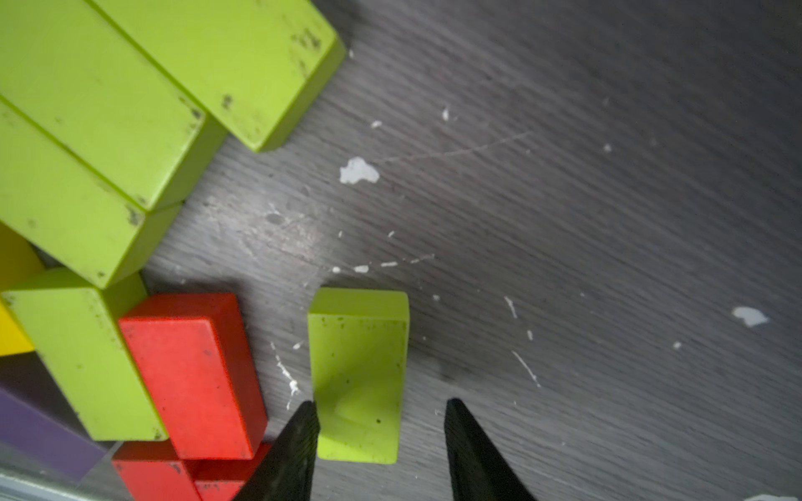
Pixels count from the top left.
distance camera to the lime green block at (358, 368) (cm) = 8.6
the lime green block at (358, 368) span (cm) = 6.0
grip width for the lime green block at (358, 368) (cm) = 2.9
